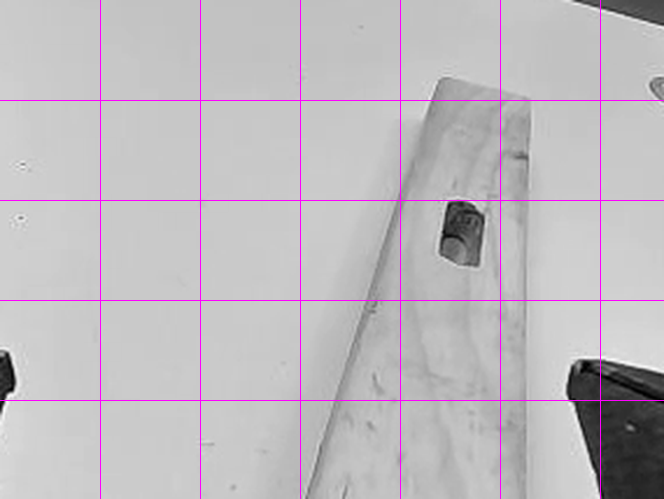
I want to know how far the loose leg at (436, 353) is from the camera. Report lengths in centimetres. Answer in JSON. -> {"estimate_cm": 14.8}
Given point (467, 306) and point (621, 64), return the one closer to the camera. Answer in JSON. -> {"estimate": "point (467, 306)"}
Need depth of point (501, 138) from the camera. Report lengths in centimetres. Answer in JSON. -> {"estimate_cm": 23.8}
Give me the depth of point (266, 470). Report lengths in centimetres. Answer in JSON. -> {"estimate_cm": 14.1}
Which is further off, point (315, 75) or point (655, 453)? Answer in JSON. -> {"estimate": "point (315, 75)"}
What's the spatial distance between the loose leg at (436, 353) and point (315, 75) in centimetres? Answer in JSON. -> {"estimate_cm": 17.9}
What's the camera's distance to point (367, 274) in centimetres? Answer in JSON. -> {"estimate_cm": 20.3}
